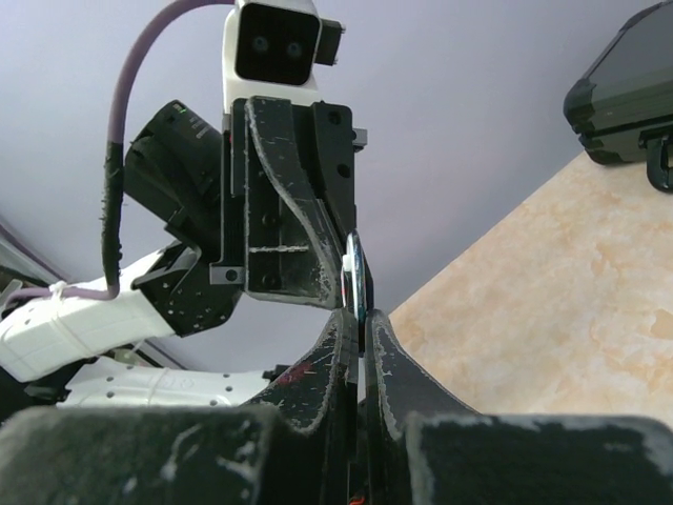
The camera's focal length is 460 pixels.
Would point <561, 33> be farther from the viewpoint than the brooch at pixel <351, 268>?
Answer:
yes
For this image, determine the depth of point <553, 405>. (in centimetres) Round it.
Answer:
38 centimetres from the camera.
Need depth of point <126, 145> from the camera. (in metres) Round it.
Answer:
About 0.64 metres.
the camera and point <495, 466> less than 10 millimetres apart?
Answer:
no
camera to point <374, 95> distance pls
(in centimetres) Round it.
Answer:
The camera is 64 centimetres from point <374, 95>.
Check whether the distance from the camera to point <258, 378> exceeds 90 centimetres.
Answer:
no
